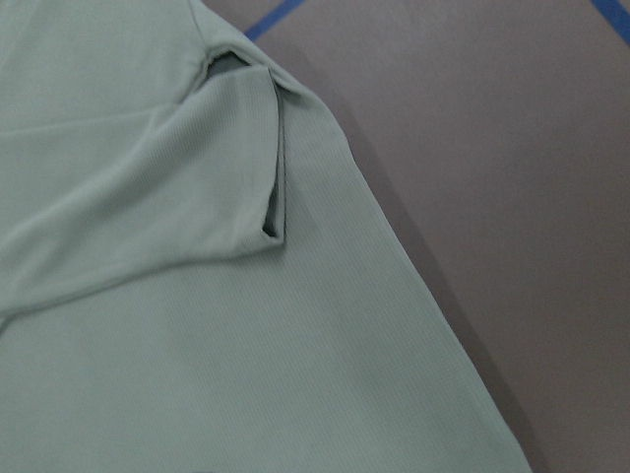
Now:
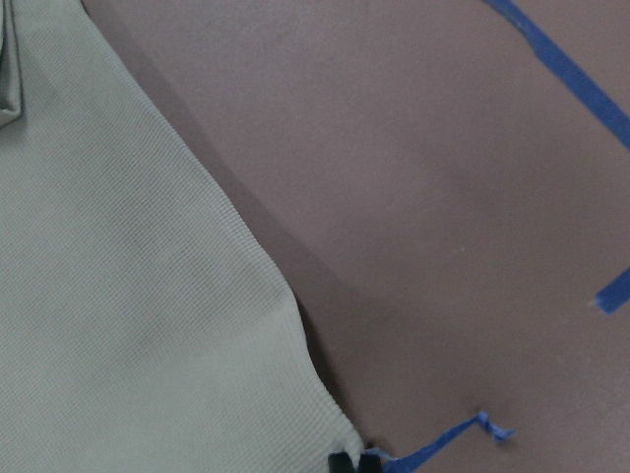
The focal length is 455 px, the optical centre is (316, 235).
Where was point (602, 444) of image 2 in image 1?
out of view
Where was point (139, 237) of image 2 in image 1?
[380, 379]
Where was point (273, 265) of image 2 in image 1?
[511, 440]
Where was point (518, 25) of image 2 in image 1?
out of view
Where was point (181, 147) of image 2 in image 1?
[433, 307]
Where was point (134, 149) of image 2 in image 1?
[384, 295]
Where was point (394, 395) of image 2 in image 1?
out of view
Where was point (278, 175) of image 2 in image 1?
[525, 353]
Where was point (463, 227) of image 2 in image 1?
out of view
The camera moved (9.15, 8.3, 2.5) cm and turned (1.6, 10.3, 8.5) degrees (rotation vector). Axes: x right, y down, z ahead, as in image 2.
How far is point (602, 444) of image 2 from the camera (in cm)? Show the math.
In image 1: out of view, so can't triangulate
Estimated depth ~ 19.1 cm
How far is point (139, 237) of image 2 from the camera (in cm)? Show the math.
In image 1: (380, 379)
Lens distortion: small
Corrected for the turn = (380, 379) rotated by (-1.6, -10.3, -8.5) degrees = (320, 386)
Disparity in x = 320 - 139 = 181 px
Pixels from centre = 320 - 316 = 4 px
Depth = (focal length * move right - pixels from centre * move ahead) / disparity = (455 * 9.15 - 4 * 2.5) / 181 = (4163.25 - 10) / 181 = 4153.25 / 181 = 22.9 cm
